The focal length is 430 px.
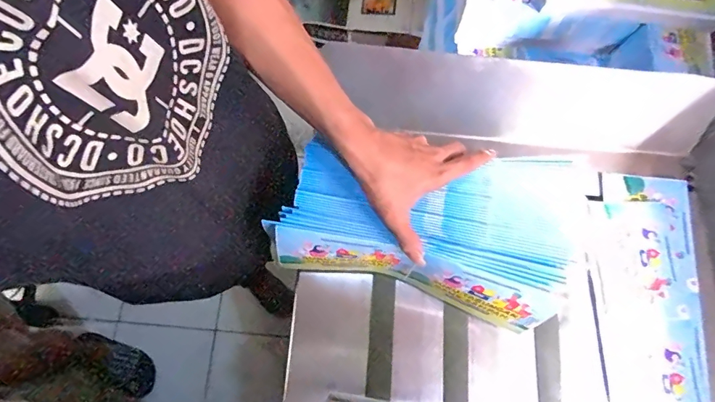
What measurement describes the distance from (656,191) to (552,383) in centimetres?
32.1

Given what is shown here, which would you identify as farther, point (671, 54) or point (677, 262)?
point (671, 54)

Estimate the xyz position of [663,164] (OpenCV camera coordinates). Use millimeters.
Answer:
(463, -55, 645)

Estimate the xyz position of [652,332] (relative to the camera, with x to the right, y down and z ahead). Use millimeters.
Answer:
(392, 174, 565)

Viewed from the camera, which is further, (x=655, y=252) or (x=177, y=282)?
(x=655, y=252)

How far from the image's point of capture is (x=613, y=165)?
638mm

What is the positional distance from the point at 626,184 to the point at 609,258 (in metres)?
0.128

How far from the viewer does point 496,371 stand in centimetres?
54.2

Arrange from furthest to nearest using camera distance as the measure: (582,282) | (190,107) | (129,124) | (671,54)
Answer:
(671,54) → (582,282) → (190,107) → (129,124)

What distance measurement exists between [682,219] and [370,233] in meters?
0.488

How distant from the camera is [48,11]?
22.1 centimetres

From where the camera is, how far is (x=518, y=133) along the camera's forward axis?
0.638 meters

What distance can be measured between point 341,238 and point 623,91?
1.495 feet

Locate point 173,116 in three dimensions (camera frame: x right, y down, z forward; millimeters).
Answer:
(-146, -67, 338)

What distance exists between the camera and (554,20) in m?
0.797

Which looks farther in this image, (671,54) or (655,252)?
(671,54)

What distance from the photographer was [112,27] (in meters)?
0.268

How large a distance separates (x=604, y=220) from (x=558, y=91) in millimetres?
191

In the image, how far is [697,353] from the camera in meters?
0.558

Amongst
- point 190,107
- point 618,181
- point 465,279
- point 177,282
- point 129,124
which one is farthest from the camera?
point 618,181

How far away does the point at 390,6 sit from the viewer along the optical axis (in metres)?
1.591

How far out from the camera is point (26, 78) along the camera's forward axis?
0.240m

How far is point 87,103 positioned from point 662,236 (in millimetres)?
692
